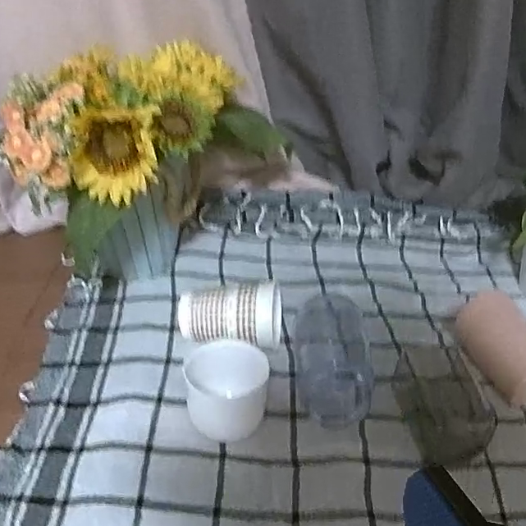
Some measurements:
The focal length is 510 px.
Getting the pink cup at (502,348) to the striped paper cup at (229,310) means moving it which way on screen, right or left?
left
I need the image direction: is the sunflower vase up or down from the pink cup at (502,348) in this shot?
up
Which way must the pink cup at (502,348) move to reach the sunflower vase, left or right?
left
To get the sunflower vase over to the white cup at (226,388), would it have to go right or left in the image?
right
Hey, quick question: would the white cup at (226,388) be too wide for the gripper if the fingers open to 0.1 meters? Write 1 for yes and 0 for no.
0
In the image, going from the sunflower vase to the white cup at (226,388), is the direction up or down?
down
